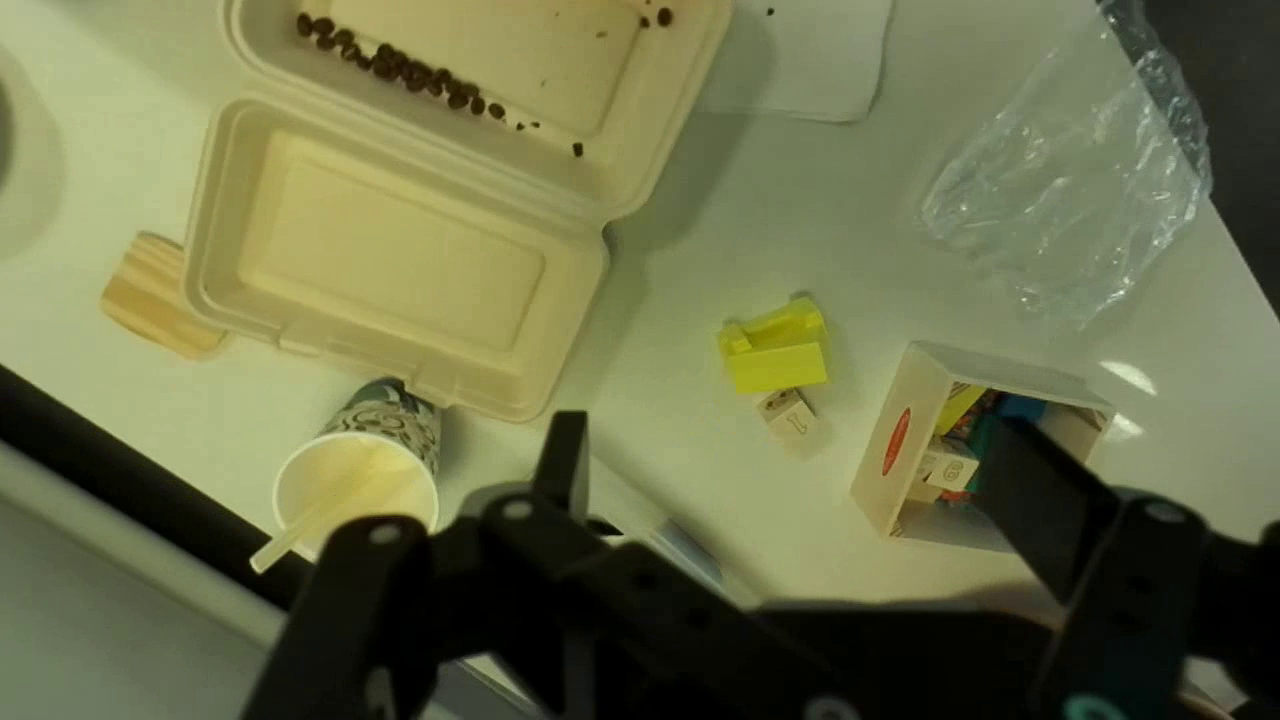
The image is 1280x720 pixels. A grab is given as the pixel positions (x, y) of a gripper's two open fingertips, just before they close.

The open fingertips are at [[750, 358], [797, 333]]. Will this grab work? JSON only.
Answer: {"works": false, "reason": "too_narrow"}

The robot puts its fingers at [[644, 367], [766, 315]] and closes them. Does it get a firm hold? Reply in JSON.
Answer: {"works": false, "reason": "finger_hits_object"}

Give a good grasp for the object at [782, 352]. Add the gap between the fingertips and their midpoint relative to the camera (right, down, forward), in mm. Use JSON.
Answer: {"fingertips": [[714, 372], [836, 329]], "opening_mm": 84, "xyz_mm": [85, -8, 480]}

